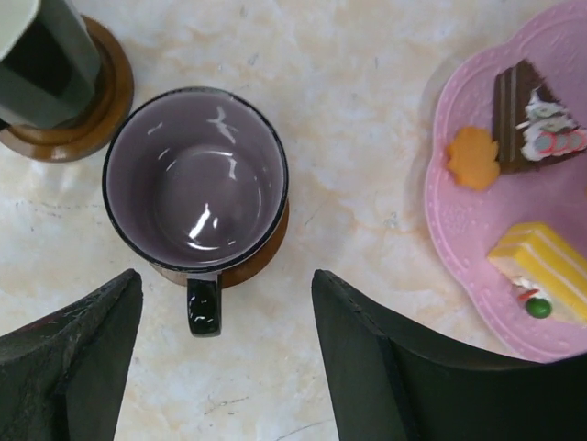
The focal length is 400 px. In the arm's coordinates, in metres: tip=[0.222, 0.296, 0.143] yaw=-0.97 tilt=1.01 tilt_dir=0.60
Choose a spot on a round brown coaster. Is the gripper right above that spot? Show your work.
Round brown coaster: at (62, 144)
Spot straight below the gripper: (232, 278)
Error right in the image ≈ -0.119 m
Error up in the image ≈ 0.092 m
Image right, in the arm's axes = (cos(yaw), sin(yaw)) = (cos(-0.97), sin(-0.97)) = (0.565, -0.825)
Image up, in the arm's axes = (-sin(yaw), cos(yaw)) = (0.825, 0.565)
Move = error right * image right + error up * image up = -0.119 * (0.565, -0.825) + 0.092 * (0.825, 0.565) = (0.009, 0.150) m
Goal = tip + move = (0.222, 0.296) + (0.009, 0.150) = (0.231, 0.446) m
Distance to move = sqrt(0.009^2 + 0.150^2) = 0.150 m
Lined up (within 0.02 m)? 0.150 >= 0.02, so no
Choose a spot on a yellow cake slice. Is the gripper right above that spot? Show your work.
Yellow cake slice: at (532, 256)
Spot straight below the gripper: (232, 278)
Error right in the image ≈ 0.190 m
Error up in the image ≈ 0.013 m
Image right, in the arm's axes = (cos(yaw), sin(yaw)) = (cos(-0.97), sin(-0.97)) = (0.565, -0.825)
Image up, in the arm's axes = (-sin(yaw), cos(yaw)) = (0.825, 0.565)
Move = error right * image right + error up * image up = 0.190 * (0.565, -0.825) + 0.013 * (0.825, 0.565) = (0.118, -0.149) m
Goal = tip + move = (0.222, 0.296) + (0.118, -0.149) = (0.340, 0.147) m
Distance to move = sqrt(0.118^2 + (-0.149)^2) = 0.190 m
Lined up (within 0.02 m)? 0.190 >= 0.02, so no
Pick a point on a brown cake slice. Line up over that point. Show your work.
Brown cake slice: at (540, 137)
Spot straight below the gripper: (232, 278)
Error right in the image ≈ 0.192 m
Error up in the image ≈ 0.086 m
Image right, in the arm's axes = (cos(yaw), sin(yaw)) = (cos(-0.97), sin(-0.97)) = (0.565, -0.825)
Image up, in the arm's axes = (-sin(yaw), cos(yaw)) = (0.825, 0.565)
Move = error right * image right + error up * image up = 0.192 * (0.565, -0.825) + 0.086 * (0.825, 0.565) = (0.179, -0.110) m
Goal = tip + move = (0.222, 0.296) + (0.179, -0.110) = (0.401, 0.186) m
Distance to move = sqrt(0.179^2 + (-0.110)^2) = 0.210 m
Already lined up (within 0.02 m)? 0.210 >= 0.02, so no
